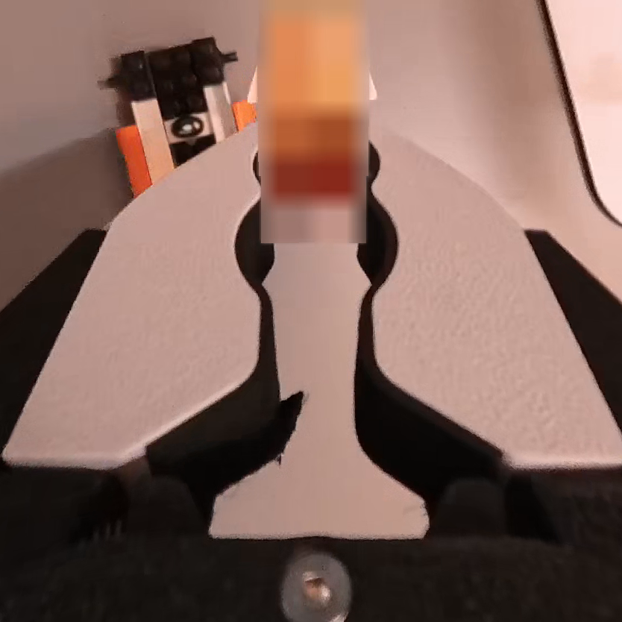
[request] What's the distance from my viewpoint to the point at x=141, y=335?
[a] 8.0 centimeters [b] 17.3 centimeters
[reply] a
[request] Estimate the camera's range to the point at x=555, y=33.
[a] 21.3 centimeters [b] 36.1 centimeters
[reply] a
[request] Say the depth of the point at x=402, y=175.
[a] 15.4 centimeters [b] 10.5 centimeters
[reply] b
[request] How big is the depth gap between the point at x=558, y=92 and the point at x=189, y=251?
[a] 13.2 centimeters [b] 3.8 centimeters [c] 7.1 centimeters [d] 2.0 centimeters
[reply] a
[request] Estimate the distance between the camera and the point at x=182, y=581.
[a] 5.7 centimeters [b] 26.9 centimeters [c] 12.4 centimeters [d] 2.6 centimeters
[reply] a
[request] So how far away from us is the point at x=127, y=503 in this picture?
[a] 59.9 centimeters [b] 6.9 centimeters [c] 29.2 centimeters [d] 14.2 centimeters
[reply] b
[request] how far the point at x=558, y=92 from the point at x=182, y=581
[a] 22.6 centimeters [b] 78.5 centimeters [c] 34.3 centimeters [d] 51.9 centimeters
[reply] a
[request] Between the point at x=555, y=33 and the point at x=402, y=175, what's the distance?
[a] 47.4 centimeters [b] 15.7 centimeters [c] 82.2 centimeters [d] 27.3 centimeters
[reply] b
